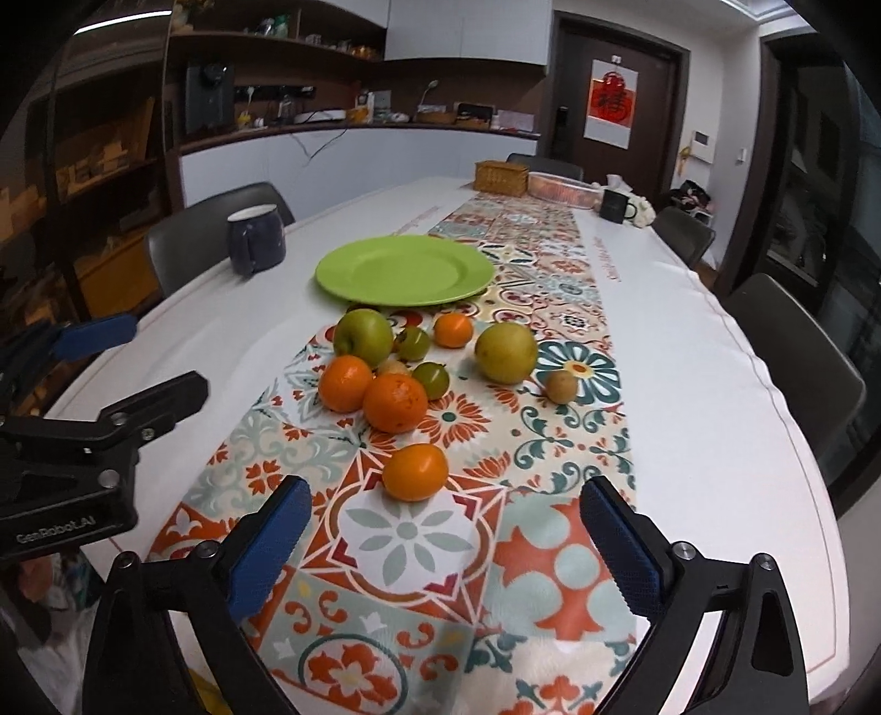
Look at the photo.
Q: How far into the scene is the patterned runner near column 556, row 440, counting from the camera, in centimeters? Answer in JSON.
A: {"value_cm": 23}
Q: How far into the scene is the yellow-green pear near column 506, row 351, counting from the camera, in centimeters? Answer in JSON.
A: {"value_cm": 25}
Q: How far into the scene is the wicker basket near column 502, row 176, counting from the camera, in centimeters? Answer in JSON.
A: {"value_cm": 92}
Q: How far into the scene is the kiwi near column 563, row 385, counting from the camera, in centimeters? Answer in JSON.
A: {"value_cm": 25}
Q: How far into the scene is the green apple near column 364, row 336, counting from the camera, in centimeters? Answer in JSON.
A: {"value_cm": 25}
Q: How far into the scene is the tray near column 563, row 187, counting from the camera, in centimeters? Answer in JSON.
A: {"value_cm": 90}
